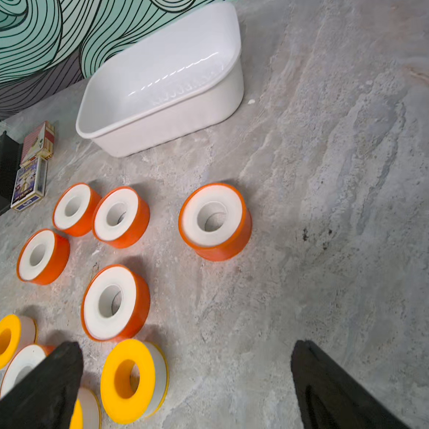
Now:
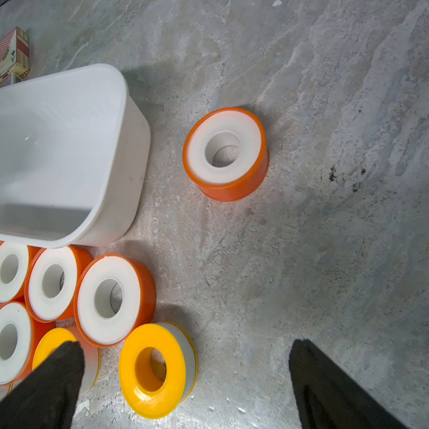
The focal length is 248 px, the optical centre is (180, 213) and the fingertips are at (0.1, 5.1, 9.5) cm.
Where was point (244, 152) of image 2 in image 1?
[230, 218]
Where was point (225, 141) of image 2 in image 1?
[213, 209]
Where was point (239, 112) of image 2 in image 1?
[223, 186]
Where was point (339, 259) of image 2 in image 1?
[317, 311]
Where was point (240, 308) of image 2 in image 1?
[233, 362]
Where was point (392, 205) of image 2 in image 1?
[357, 260]
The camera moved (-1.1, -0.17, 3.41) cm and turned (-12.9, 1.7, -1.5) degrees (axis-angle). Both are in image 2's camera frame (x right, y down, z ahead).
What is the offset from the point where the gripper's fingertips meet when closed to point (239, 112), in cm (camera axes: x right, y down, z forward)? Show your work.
In image 1: (223, 186)
Lens distortion: small
Corrected for the turn = (223, 186) rotated by (12.9, -1.7, 1.5) degrees = (219, 128)
Parallax in x = 219 - 239 = -20 px
Pixels from centre = 219 - 180 = 39 px
Depth = (focal length * move right - pixels from centre * move ahead) / parallax = (248 * (-1.1) - 39 * 3.41) / (-20) = (-272.8 - 132.99) / (-20) = -405.79 / (-20) = 20.3 cm
Right of the camera ~ 4.8 cm
Down from the camera ~ -7.7 cm
From the fingertips = (right, down, depth) - fingertips = (4.8, -7.7, 20.3) - (0.1, 5.1, 9.5) = (4.7, -12.8, 10.8) cm
Between the fingers? no
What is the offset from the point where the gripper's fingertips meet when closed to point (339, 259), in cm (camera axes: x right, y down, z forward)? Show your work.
In image 1: (317, 311)
Lens distortion: small
Corrected for the turn = (317, 311) rotated by (12.9, -1.7, 1.5) degrees = (298, 253)
Parallax in x = 298 - 339 = -41 px
Pixels from centre = 298 - 180 = 118 px
Depth = (focal length * move right - pixels from centre * move ahead) / parallax = (248 * (-1.1) - 118 * 3.41) / (-41) = (-272.8 - 402.38) / (-41) = -675.18 / (-41) = 16.5 cm
Right of the camera ~ 10.6 cm
Down from the camera ~ 2.8 cm
From the fingertips = (right, down, depth) - fingertips = (10.6, 2.8, 16.5) - (0.1, 5.1, 9.5) = (10.5, -2.3, 7.0) cm
Between the fingers? no
